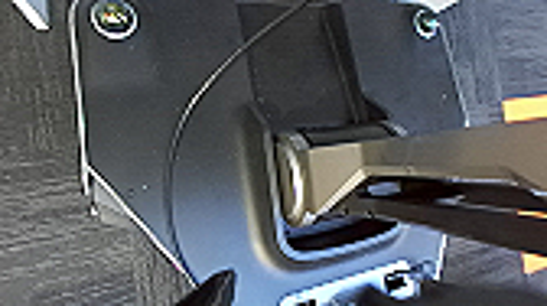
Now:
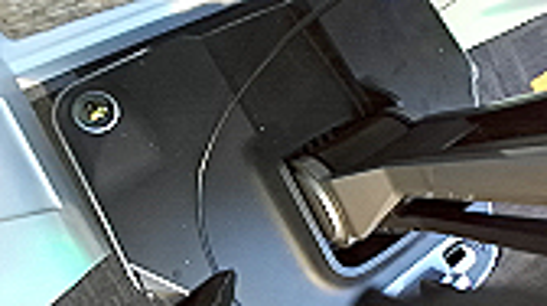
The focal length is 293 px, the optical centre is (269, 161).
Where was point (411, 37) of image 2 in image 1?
[422, 75]
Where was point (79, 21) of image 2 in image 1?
out of view
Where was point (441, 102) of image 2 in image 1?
hidden
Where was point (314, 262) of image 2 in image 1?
[263, 233]
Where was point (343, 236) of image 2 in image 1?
[300, 212]
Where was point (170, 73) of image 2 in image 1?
[197, 14]
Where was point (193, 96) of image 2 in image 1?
[209, 42]
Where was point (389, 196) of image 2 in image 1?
[355, 173]
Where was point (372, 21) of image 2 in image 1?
[393, 47]
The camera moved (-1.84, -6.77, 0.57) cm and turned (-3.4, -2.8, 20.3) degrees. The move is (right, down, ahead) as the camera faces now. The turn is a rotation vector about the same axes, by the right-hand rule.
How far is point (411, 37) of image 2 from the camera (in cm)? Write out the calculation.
Match in image 1: (422, 75)
Lens distortion: small
With the camera's turn undone = (422, 75) rotated by (3.4, 2.8, -20.3) degrees = (400, 0)
Parallax in y = 0 − 37 = -37 px
Pixels from centre = 0 − 161 = -161 px
Depth = (focal length × move down − pixels from centre × move ahead) ÷ parallax = (293 × (-6.77) − (-161) × 0.57) ÷ (-37) = (-1983.61 − (-91.77)) ÷ (-37) = -1891.84 ÷ (-37) = 51.1 cm
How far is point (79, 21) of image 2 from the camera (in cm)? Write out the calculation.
Match in image 1: out of view, so can't triangulate
Depth by eye ≈ 55.2 cm
